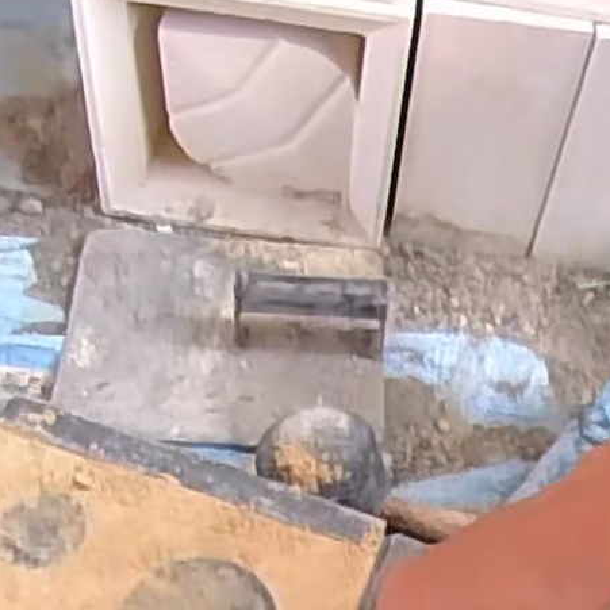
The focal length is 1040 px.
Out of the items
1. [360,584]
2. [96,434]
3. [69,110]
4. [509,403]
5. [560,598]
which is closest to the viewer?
[560,598]

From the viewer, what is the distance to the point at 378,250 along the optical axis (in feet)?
2.434

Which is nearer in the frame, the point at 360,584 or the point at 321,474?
the point at 360,584

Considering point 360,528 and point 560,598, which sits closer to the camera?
point 560,598

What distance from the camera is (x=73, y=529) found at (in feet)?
1.598

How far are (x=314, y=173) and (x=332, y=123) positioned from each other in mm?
43

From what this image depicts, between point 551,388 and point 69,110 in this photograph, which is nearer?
point 551,388

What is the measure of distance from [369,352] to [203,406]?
11.7 centimetres

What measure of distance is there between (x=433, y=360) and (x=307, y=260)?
0.388 feet

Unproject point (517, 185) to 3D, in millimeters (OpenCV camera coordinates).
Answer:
(142, -80, 685)

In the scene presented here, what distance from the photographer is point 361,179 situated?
715mm

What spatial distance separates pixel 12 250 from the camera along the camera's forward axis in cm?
72.1

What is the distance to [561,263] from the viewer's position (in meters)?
0.735

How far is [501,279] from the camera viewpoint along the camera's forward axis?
0.735m

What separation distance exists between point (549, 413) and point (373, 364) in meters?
0.121

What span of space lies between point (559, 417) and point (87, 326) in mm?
313

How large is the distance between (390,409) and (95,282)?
0.697 ft

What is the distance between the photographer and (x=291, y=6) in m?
0.602

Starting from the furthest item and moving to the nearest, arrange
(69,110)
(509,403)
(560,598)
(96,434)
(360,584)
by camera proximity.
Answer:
1. (69,110)
2. (509,403)
3. (96,434)
4. (360,584)
5. (560,598)

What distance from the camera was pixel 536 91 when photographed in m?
0.625

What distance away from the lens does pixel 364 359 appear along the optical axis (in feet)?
2.257

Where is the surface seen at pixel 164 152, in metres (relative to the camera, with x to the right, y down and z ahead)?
(-0.096, -0.106, 0.733)

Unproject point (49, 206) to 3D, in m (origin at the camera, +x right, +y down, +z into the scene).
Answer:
(-0.178, -0.069, 0.748)
